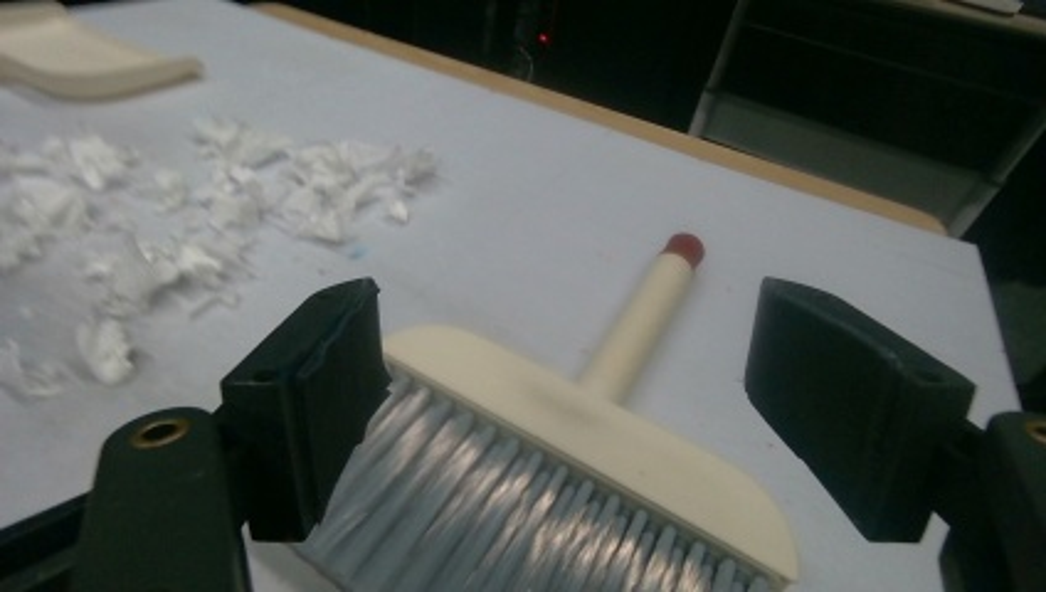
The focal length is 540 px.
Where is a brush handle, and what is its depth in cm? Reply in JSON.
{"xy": [615, 363], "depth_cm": 24.6}
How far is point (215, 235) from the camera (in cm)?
28.0
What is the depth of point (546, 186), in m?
0.37
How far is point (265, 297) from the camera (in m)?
0.25
